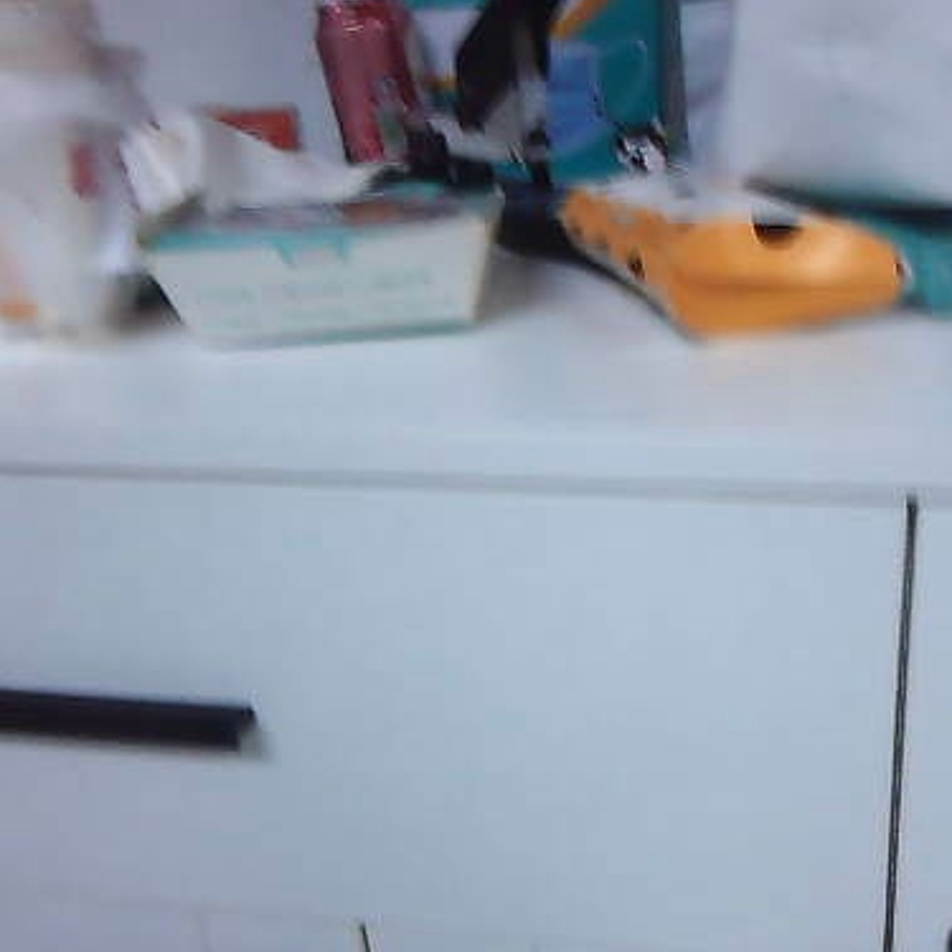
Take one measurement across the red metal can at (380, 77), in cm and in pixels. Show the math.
True size ≈ 5.4 cm
Edge pixels: (328, 83), (414, 74)
Size in the image = sqrt((414 - 328)^2 + (83 - 74)^2) = 86 px
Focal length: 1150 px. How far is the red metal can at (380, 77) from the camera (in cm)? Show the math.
Depth = focal length * true size / size in the image = 1150 * 5.4 / 86 = 72.2 cm
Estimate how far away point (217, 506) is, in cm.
37.3
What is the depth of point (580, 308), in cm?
47.0
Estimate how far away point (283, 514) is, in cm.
37.0
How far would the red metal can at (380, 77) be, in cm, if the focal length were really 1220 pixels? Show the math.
Depth = focal length * true size / size in the image = 1220 * 5.4 / 86 = 76.6 cm
